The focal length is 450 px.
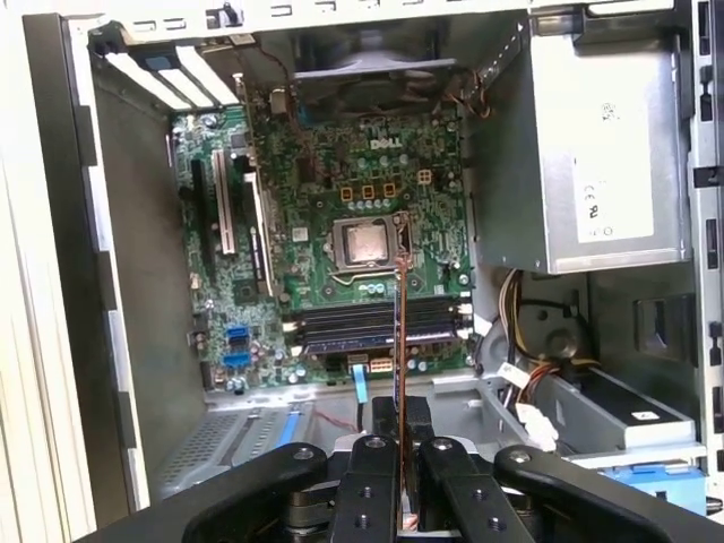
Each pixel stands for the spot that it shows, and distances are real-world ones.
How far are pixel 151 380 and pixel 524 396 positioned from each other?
0.292 meters

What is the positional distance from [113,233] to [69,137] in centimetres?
5.3

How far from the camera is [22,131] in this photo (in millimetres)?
392

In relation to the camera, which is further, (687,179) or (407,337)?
(407,337)

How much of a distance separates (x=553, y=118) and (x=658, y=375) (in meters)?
0.179

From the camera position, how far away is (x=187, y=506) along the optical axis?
86mm

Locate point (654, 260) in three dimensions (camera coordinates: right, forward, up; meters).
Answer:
(0.164, 0.249, 0.009)

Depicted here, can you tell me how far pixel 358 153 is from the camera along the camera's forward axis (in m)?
0.382

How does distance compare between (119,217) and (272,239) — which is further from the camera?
(272,239)

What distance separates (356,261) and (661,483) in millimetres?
254

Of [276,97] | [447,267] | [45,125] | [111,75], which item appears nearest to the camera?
[45,125]

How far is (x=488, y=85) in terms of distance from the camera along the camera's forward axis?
0.310 metres

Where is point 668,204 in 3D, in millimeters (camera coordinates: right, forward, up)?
(169, 245, 40)

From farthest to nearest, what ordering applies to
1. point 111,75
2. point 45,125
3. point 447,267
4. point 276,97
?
point 447,267 > point 276,97 > point 111,75 > point 45,125

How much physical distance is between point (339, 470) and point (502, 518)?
0.149 feet

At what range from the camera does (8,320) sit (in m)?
0.407

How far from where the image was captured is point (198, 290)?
15.22 inches

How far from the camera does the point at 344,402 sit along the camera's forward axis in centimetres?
41.4

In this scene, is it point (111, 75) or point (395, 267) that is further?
point (395, 267)

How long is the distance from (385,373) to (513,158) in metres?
0.205

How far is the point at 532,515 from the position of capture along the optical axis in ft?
0.330

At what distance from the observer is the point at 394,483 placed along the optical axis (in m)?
0.096

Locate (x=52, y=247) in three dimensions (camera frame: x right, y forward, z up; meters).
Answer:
(-0.162, 0.231, 0.015)
